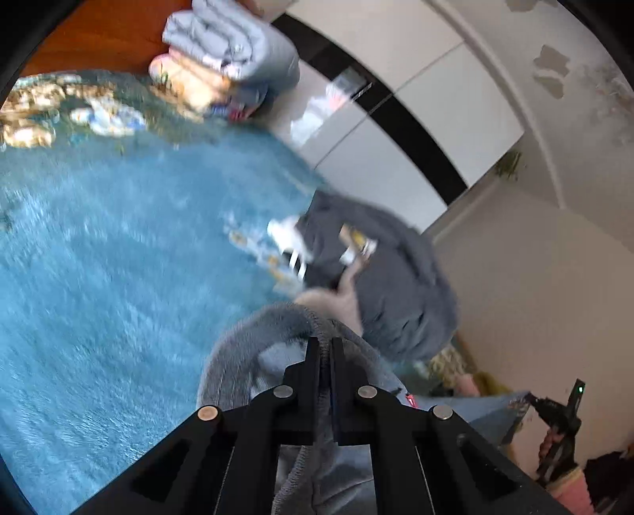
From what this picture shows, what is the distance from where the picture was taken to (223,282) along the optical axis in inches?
10.30

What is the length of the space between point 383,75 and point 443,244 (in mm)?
2640

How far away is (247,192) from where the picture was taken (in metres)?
0.485

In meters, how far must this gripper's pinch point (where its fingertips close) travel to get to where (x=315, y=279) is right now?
0.264

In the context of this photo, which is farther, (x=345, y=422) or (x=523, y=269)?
(x=523, y=269)

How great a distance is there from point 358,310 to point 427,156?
1.815m

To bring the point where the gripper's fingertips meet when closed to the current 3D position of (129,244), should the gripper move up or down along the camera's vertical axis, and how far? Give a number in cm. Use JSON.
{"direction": "up", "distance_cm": 6.8}

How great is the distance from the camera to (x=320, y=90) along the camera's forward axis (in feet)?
4.379

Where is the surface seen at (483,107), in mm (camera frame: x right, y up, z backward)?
(1381, 1447, -1327)

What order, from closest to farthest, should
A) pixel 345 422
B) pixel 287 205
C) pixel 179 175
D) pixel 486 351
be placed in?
pixel 345 422 < pixel 179 175 < pixel 287 205 < pixel 486 351

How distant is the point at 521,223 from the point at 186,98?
11.297 feet

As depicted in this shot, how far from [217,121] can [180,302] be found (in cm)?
84.8

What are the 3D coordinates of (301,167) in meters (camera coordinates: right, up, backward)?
(-0.095, 0.559, -1.132)

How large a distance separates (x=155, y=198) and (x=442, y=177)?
2047 mm

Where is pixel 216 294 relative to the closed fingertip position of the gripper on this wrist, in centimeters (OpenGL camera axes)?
(-11.0, 1.8, -11.1)

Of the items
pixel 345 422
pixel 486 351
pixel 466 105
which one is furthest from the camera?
pixel 486 351

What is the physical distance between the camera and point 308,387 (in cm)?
8.6

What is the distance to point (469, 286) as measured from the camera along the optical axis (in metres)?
2.531

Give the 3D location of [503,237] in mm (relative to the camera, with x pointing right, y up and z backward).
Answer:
(2313, 515, -2411)

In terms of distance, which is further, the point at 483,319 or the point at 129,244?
the point at 483,319

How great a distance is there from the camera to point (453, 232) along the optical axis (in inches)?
127.81

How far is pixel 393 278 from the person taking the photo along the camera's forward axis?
1.225 feet

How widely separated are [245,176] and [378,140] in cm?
142.5

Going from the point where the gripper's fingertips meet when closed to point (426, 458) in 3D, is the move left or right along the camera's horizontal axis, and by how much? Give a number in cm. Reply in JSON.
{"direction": "right", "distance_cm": 3.4}

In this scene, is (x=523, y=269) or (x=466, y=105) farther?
(x=523, y=269)

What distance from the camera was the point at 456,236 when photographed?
3.152m

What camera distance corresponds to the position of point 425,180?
1739 millimetres
